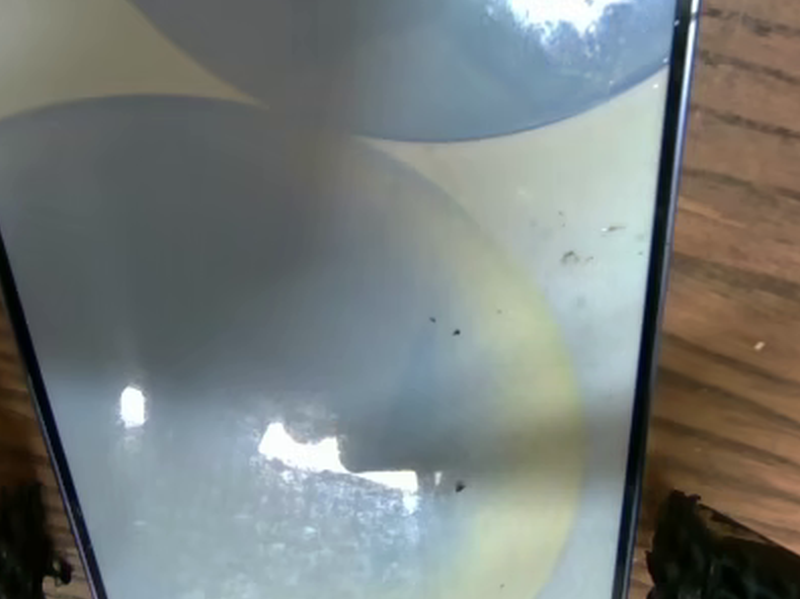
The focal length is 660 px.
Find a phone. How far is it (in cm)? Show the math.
Location: (331, 280)
Endpoints: (5, 299), (661, 299)
Size in pixels = 661 - 5 = 656 px
Physical size ≈ 8.0 cm
Distance = focal length · physical size / size in pixels = 660 · 8.0 / 656 = 8.0 cm
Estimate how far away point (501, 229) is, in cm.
7.6
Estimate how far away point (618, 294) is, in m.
0.080
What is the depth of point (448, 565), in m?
0.096
